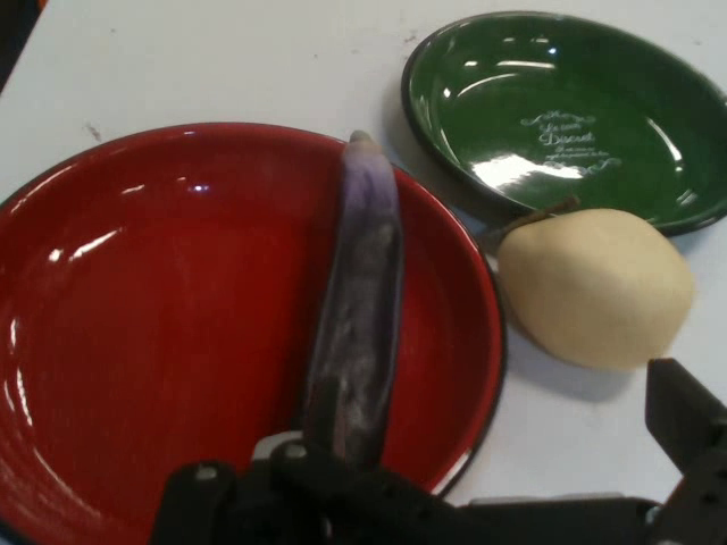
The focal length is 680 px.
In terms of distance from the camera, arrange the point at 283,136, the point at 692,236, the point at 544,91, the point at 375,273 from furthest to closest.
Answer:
the point at 544,91
the point at 692,236
the point at 283,136
the point at 375,273

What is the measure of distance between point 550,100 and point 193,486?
1.412 feet

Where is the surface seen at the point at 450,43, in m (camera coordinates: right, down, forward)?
(0.059, -0.157, 0.474)

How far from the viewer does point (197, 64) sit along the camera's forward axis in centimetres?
47.0

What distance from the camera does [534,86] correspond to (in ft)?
1.611

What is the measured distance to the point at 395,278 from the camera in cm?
30.4

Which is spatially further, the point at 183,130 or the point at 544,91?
the point at 544,91

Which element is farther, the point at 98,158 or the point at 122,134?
the point at 122,134

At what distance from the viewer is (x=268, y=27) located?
1.672 feet

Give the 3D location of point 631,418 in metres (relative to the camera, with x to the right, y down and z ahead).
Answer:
(0.126, 0.069, 0.327)

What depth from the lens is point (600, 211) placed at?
0.332m

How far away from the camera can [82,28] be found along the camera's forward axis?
1.577ft

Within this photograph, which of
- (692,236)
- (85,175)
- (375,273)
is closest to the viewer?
(375,273)

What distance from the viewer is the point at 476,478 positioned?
29.9 cm

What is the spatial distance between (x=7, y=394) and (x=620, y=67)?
44.0 centimetres

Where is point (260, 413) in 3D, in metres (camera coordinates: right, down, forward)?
(-0.046, 0.063, 0.305)

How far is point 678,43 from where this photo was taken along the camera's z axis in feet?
1.860

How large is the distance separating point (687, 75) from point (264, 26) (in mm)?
302

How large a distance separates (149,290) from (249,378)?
7.1cm

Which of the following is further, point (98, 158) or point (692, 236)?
point (692, 236)

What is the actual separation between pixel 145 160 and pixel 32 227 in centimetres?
6.7

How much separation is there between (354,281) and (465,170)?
0.401 ft

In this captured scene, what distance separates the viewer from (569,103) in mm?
485
